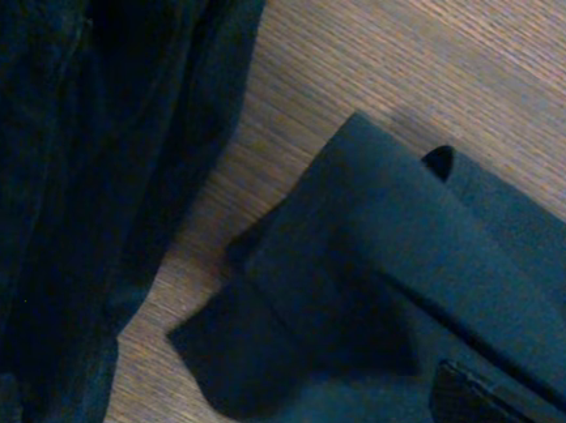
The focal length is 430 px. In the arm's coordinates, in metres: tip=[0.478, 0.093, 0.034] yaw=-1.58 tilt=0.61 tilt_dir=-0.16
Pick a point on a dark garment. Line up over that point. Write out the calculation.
Dark garment: pixel (409, 272)
Going straight down, the gripper lands at: (212, 359)
Error right in the picture ≈ 0.062 m
Error up in the picture ≈ 0.028 m
Picture right, in the arm's axes = (cos(yaw), sin(yaw)) = (cos(-1.58), sin(-1.58)) = (-0.009, -1.000)
Picture up, in the arm's axes = (-sin(yaw), cos(yaw)) = (1.000, -0.009)
Move = error right × picture right + error up × picture up = 0.062 × (-0.009, -1.000) + 0.028 × (1.000, -0.009) = (0.027, -0.062) m
Target = tip + move = (0.478, 0.093) + (0.027, -0.062) = (0.505, 0.031) m
Length of the move = √(0.027² + (-0.062)²) = 0.068 m
Already lined up (within 0.02 m)? 0.068 ≥ 0.02, so no
